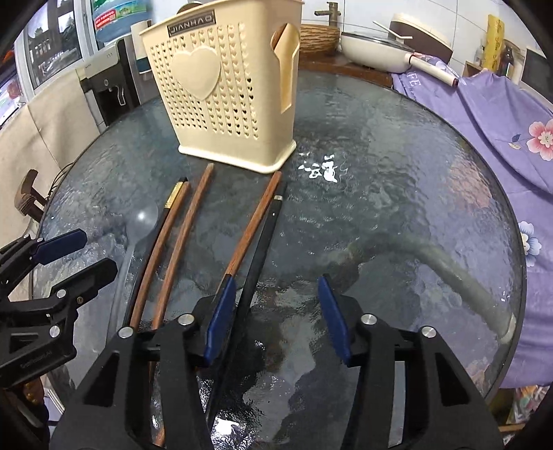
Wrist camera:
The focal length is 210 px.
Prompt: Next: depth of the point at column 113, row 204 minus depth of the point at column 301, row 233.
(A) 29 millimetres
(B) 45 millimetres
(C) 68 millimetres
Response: A

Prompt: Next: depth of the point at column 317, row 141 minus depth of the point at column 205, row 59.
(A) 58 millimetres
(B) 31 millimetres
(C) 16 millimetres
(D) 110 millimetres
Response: D

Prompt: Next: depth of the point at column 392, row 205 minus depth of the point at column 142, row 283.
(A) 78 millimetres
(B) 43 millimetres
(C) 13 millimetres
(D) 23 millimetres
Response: B

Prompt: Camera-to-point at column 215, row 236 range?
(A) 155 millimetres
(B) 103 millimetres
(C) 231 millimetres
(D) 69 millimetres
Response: A

